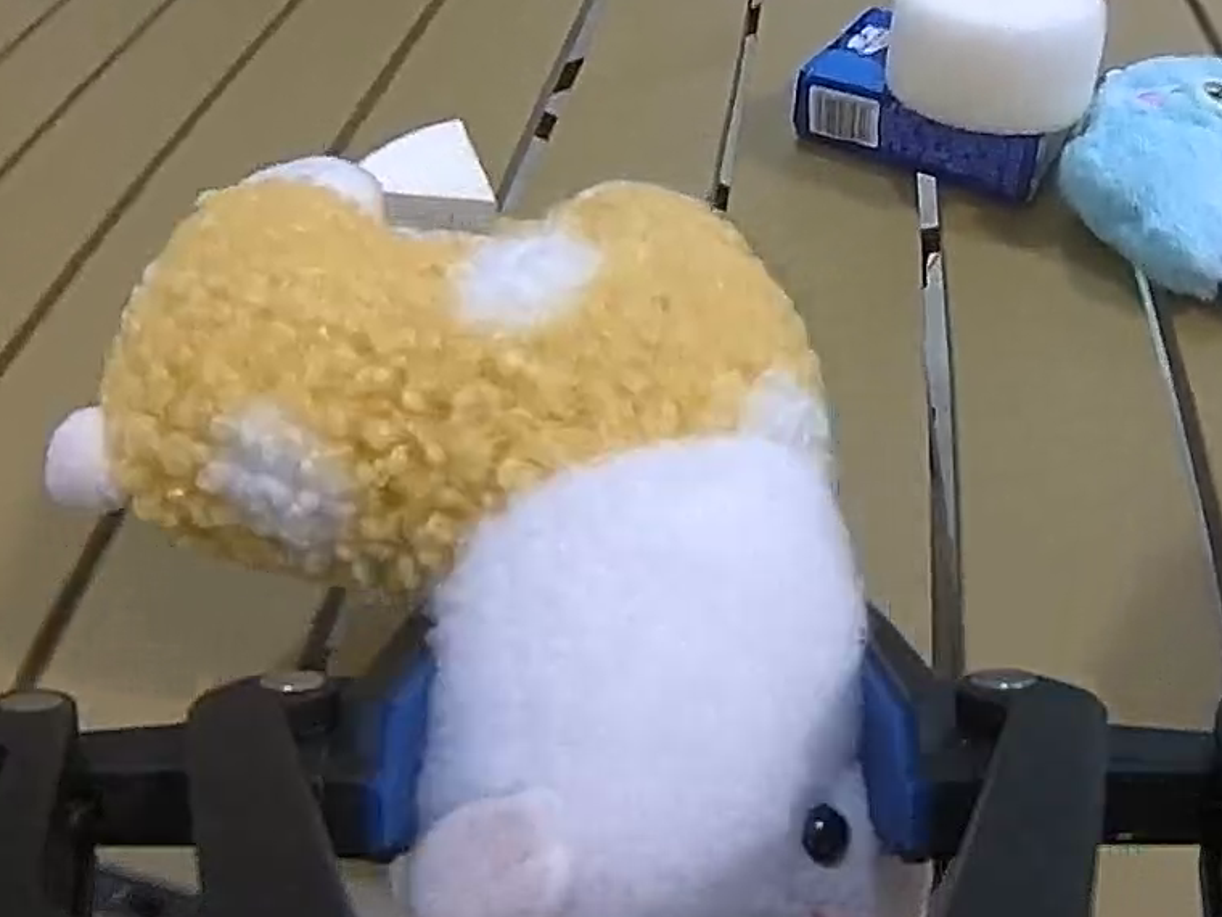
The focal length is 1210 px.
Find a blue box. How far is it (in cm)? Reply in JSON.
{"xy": [841, 98], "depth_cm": 34.2}
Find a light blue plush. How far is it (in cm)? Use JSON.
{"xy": [1200, 171], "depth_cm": 29.1}
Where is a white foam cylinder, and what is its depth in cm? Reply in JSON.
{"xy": [994, 41], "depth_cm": 30.1}
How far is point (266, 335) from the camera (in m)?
0.142
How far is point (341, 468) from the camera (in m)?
0.138
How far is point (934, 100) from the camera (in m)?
0.315
